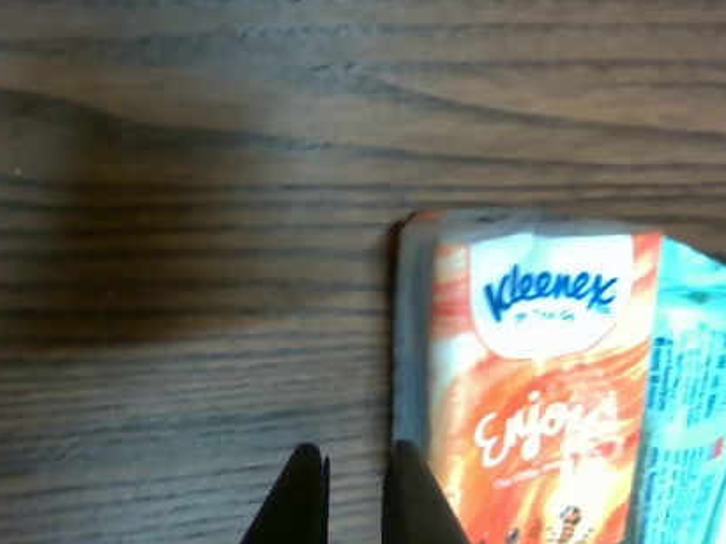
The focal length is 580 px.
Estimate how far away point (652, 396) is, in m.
0.13
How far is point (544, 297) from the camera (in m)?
0.11
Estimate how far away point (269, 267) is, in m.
0.12
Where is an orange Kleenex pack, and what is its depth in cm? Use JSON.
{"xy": [527, 288], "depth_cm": 11.1}
